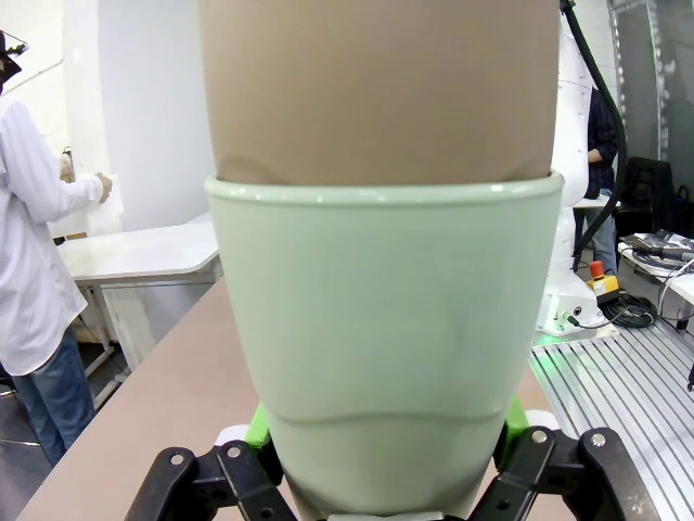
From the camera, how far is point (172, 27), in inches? I'd say 84.6 in.
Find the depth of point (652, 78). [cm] Approximately 244.6 cm.
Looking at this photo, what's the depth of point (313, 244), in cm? The depth is 6.1 cm.
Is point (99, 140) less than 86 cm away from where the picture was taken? No.
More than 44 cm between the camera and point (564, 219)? Yes.
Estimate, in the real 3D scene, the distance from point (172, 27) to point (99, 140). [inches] Best guess: 44.7 in.
